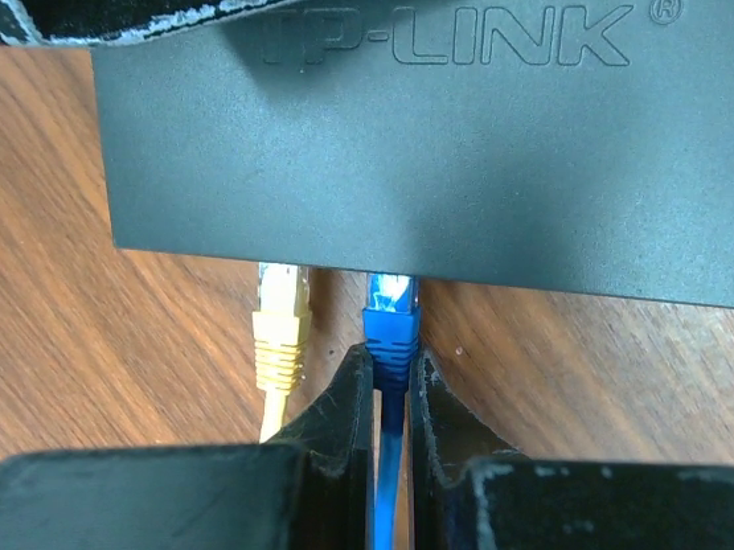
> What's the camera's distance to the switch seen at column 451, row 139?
10.4 centimeters or so.
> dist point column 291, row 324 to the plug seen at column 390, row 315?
About 2.6 centimeters apart.
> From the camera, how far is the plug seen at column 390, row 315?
I'd estimate 12.5 centimeters.
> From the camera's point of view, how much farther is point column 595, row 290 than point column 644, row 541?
The gap is 7.5 centimeters.
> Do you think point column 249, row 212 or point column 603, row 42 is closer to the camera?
The nearer one is point column 603, row 42.
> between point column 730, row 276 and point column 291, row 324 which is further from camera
Point column 291, row 324, I'd say.
